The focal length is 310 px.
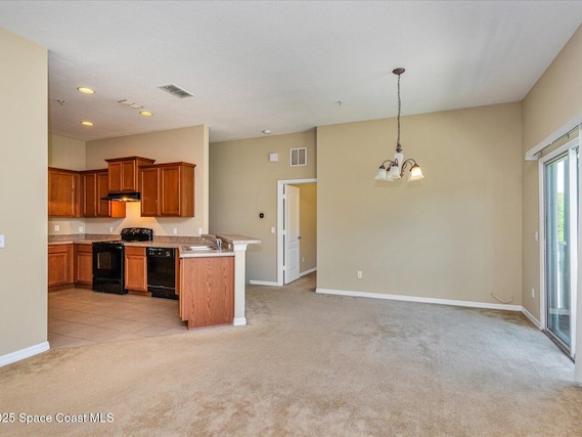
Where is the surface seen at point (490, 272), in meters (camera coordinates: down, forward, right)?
(0.80, 4.52, 2.95)

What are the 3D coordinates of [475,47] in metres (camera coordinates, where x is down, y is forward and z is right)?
(-1.69, 3.04, 1.83)

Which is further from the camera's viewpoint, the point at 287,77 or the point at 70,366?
the point at 287,77

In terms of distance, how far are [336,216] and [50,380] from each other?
4.22 m

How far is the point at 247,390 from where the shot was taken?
2.43m

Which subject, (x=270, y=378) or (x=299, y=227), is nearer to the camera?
(x=270, y=378)

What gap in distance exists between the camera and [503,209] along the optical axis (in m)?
4.46

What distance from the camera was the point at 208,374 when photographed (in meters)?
2.70

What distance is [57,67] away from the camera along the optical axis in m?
3.63

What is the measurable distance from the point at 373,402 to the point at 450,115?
4.30 m

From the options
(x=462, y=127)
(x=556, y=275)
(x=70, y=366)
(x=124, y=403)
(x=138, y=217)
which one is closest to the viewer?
(x=124, y=403)

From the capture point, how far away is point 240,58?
338cm

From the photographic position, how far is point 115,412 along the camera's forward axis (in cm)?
219

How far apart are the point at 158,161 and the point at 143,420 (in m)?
4.96

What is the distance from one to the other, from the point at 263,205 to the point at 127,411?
181 inches

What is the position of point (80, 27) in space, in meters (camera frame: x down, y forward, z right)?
(-1.70, 2.89, -1.87)

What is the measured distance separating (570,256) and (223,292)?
3788 millimetres

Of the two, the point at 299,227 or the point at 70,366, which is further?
the point at 299,227

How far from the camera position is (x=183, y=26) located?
2.82 m

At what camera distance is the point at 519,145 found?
4.37 metres

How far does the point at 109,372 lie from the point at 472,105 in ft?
18.0

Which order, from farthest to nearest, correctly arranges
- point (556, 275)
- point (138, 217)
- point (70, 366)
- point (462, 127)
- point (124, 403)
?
point (138, 217)
point (462, 127)
point (556, 275)
point (70, 366)
point (124, 403)

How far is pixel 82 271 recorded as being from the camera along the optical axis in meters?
6.28
